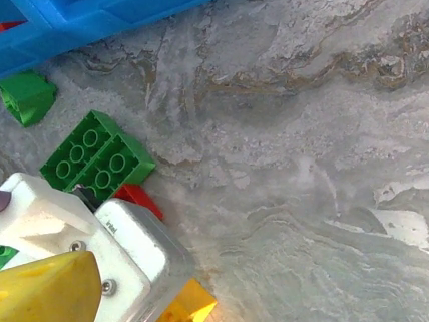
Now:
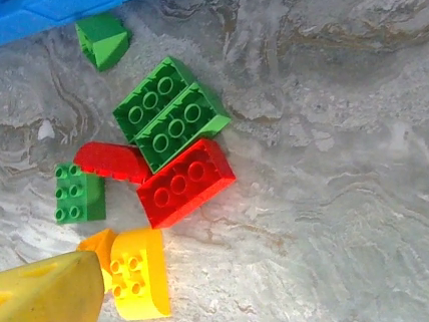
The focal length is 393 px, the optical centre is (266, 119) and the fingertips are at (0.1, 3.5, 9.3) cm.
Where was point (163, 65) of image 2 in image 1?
[87, 119]
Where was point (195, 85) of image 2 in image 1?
[119, 136]
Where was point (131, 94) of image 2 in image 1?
[58, 148]
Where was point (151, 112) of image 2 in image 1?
[78, 165]
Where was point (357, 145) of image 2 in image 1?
[270, 181]
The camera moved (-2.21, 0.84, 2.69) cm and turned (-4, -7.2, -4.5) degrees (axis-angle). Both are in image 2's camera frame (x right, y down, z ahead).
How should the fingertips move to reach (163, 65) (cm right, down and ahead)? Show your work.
Match in image 1: (87, 119)
Lens distortion: small, but the point shifts too little to triangulate reliably
Depth ≈ 28.3 cm
Right of the camera = (x - centre x) * depth / focal length = (163 - 266) * 28.3 / 393 = -7.4 cm
Down from the camera = (y - centre y) * depth / focal length = (65 - 119) * 28.3 / 393 = -3.9 cm
From the fingertips = (right, down, depth) - fingertips = (-7.4, -3.9, 28.3) - (0.1, 3.5, 9.3) = (-7.5, -7.4, 19.0) cm
Would closing now pinch that exact spot? no
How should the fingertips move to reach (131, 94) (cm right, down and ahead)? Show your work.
Match in image 1: (58, 148)
Lens distortion: small, but the point shifts too little to triangulate reliably
Depth ≈ 28.6 cm
Right of the camera = (x - centre x) * depth / focal length = (131 - 266) * 28.6 / 393 = -9.8 cm
Down from the camera = (y - centre y) * depth / focal length = (94 - 119) * 28.6 / 393 = -1.8 cm
From the fingertips = (right, down, depth) - fingertips = (-9.8, -1.8, 28.6) - (0.1, 3.5, 9.3) = (-9.9, -5.3, 19.3) cm
Would closing now pinch that exact spot? no
